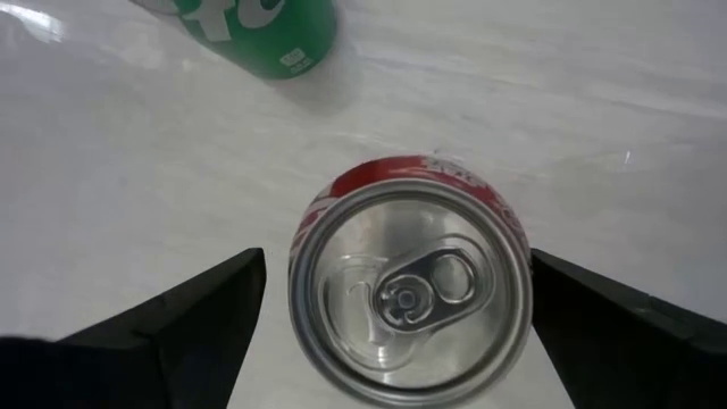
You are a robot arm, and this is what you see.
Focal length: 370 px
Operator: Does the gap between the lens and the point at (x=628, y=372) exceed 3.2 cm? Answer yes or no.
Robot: Yes
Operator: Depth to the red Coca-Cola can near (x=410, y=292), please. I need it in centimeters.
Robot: Somewhere near 8.9 cm.
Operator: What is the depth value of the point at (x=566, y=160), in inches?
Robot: 7.7 in.
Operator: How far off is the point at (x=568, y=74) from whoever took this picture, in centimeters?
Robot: I'd estimate 19.1 cm.
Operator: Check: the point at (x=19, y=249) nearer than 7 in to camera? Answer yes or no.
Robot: No
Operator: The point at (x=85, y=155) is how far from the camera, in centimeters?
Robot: Roughly 23.2 cm.
